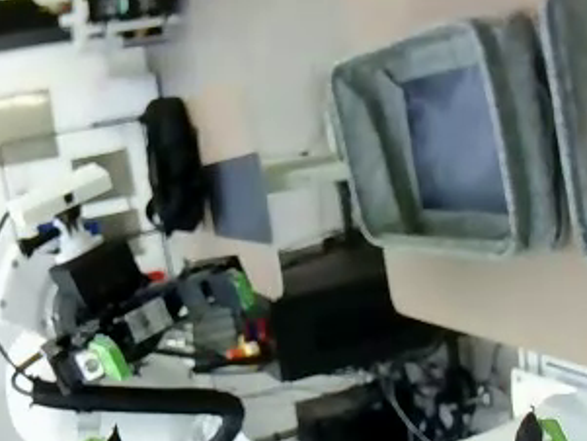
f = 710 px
Of point (470,211) and point (447,356), which lies nearer to the camera?
Answer: point (470,211)
What's the straight distance from point (447,356) over to point (373,360)? I need it in centimetres. No need to be exact. Just the number.
Answer: 58
the camera and point (262,174) more than 260 centimeters apart? (Y/N)
Answer: N
Of point (373,360) and point (424,20), which one is farther from the camera?
Answer: point (373,360)
Give me the range from the camera to point (291,352). I need it in centimetres. No need to be exact. Just the number.
Answer: 188
Give me the depth of point (494,328). I need it in centimetres. No need to be exact. Just the number.
Answer: 78
Straight-line distance, point (291,352) to point (494,328)? I need it in centimetres. No need to be exact. Just the number.
Answer: 115
